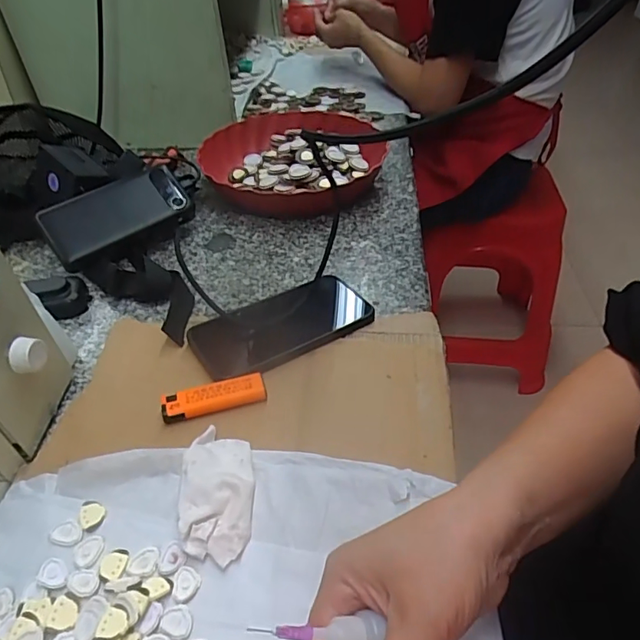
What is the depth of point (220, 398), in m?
0.391
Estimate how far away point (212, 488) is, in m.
0.323
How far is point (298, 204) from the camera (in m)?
0.667
